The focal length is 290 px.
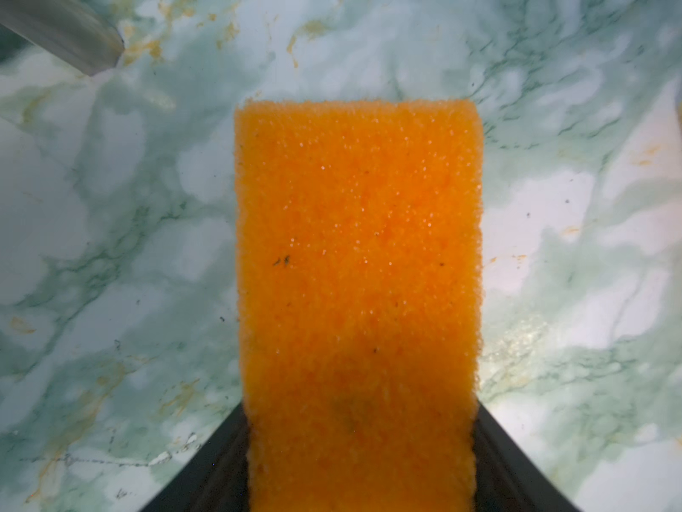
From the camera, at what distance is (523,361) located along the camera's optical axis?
125mm

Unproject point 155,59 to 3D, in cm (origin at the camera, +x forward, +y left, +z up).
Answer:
(13.3, 8.5, 8.5)

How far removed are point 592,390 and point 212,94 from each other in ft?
0.690

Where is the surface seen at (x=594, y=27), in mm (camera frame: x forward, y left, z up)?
(114, -113, 95)

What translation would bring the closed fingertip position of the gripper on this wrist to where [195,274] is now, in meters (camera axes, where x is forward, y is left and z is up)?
(0.039, 0.071, 0.037)

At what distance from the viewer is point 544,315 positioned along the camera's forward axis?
123 mm

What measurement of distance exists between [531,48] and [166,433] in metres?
0.231

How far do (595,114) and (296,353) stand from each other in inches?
6.04

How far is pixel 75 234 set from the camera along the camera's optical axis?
140mm

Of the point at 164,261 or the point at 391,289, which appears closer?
the point at 391,289

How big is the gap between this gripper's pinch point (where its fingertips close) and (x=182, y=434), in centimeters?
9.4

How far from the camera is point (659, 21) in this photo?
11.1 cm

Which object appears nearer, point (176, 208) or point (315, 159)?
point (315, 159)

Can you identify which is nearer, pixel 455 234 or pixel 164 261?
pixel 455 234

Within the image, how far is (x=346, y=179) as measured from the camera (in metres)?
0.076

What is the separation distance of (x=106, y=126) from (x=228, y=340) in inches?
4.26

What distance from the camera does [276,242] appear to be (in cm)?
7.8

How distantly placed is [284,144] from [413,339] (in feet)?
0.198

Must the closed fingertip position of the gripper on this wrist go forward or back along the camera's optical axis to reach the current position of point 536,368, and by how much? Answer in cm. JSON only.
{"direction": "forward", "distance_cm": 2.7}

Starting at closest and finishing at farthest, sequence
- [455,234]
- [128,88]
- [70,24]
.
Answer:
[455,234]
[70,24]
[128,88]

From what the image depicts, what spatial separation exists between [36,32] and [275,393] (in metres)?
0.150

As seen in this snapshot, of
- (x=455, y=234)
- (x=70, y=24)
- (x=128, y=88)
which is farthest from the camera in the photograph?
(x=128, y=88)

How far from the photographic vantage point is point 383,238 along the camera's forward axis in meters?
0.077

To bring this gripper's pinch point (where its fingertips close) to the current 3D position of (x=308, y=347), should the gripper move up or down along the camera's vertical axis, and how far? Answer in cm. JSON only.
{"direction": "up", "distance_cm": 2.2}

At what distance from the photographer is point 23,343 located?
0.145 m

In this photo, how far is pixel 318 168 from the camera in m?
0.077

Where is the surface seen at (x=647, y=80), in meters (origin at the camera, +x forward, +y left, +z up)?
(0.113, -0.136, 0.072)
